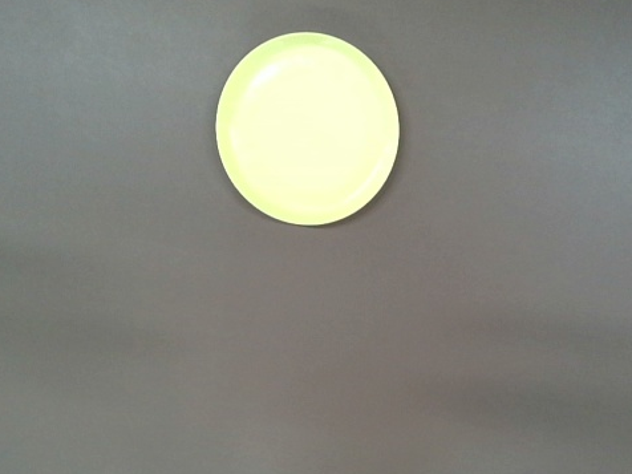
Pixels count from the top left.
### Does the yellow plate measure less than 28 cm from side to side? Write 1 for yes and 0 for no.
1

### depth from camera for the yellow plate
52.6 cm

